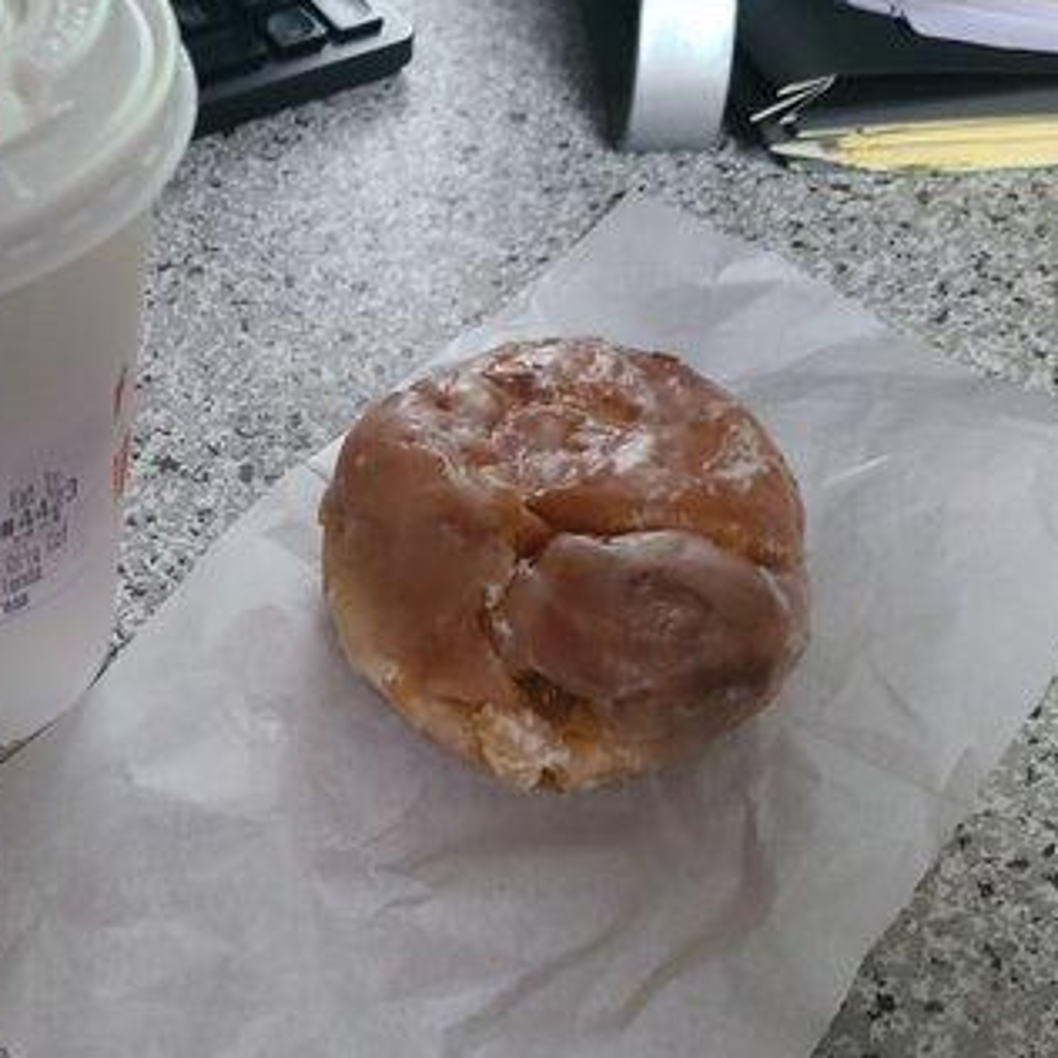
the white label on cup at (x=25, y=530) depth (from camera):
38 cm.
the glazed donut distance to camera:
40 cm.
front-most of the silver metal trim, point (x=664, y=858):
Point (x=664, y=858).
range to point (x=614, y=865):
42 cm.
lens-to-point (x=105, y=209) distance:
33 cm.
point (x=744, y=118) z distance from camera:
54 cm.
